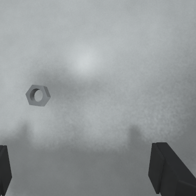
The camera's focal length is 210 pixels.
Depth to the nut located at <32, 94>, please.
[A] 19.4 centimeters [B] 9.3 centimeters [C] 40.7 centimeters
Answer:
[A] 19.4 centimeters
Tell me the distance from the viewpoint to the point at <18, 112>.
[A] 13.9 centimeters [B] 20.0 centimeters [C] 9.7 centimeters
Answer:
[B] 20.0 centimeters
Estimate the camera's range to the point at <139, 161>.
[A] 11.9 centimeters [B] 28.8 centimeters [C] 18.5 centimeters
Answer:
[C] 18.5 centimeters
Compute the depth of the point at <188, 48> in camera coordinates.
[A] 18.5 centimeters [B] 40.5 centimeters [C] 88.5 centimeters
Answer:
[A] 18.5 centimeters
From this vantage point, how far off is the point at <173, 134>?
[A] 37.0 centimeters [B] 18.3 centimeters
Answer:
[B] 18.3 centimeters
